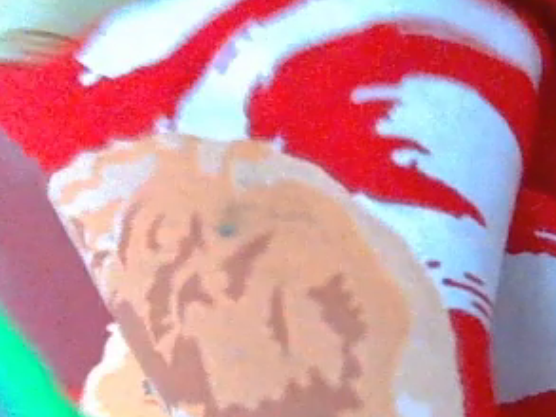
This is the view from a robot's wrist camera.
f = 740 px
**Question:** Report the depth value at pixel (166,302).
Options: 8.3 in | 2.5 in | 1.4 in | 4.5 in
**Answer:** 2.5 in

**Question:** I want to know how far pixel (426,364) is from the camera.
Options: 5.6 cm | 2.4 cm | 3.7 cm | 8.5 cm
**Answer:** 5.6 cm

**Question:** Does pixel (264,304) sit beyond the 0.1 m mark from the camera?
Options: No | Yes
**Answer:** No

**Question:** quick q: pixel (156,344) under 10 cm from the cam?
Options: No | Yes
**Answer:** Yes

